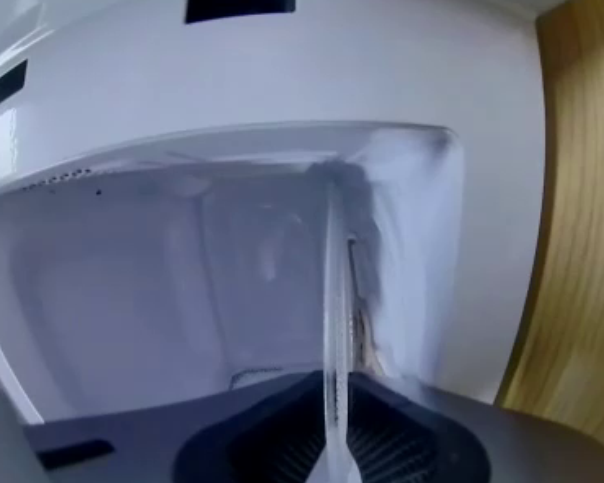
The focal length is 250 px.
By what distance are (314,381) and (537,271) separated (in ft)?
0.306

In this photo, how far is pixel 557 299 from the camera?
5.4cm

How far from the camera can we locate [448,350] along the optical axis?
2.40 inches

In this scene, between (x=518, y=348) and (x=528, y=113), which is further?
(x=518, y=348)

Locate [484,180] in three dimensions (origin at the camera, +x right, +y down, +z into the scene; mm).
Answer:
(44, -16, 50)

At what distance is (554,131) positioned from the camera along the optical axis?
50 millimetres

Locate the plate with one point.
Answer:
(333, 278)

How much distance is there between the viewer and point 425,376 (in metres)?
0.084

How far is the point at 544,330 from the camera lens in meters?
0.058

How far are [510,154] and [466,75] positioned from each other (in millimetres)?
23

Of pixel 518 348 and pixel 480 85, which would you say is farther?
pixel 518 348

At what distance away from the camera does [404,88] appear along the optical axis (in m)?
0.060

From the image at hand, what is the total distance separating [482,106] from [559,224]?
4.7cm

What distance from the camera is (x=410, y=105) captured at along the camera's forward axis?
61mm

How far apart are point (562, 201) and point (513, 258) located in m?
0.028

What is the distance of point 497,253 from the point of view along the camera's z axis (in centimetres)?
5.4

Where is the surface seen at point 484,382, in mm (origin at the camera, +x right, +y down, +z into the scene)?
(66, 53, 68)
